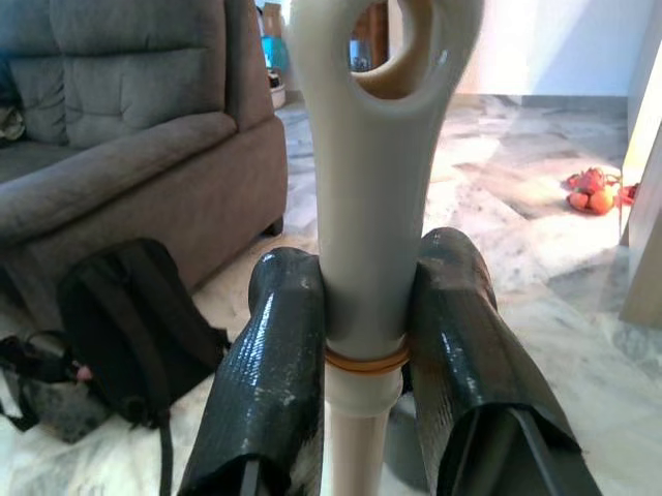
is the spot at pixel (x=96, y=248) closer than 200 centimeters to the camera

Yes

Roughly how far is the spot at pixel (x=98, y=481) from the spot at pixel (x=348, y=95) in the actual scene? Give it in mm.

1037 millimeters or so.

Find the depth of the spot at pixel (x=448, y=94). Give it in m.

The spot at pixel (x=448, y=94) sits about 0.068 meters away.

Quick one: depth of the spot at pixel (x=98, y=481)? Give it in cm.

I'd estimate 84.2 centimeters.

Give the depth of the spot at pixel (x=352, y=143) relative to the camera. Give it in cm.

Its depth is about 6.6 centimeters.

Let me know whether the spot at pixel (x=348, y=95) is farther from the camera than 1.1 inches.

Yes

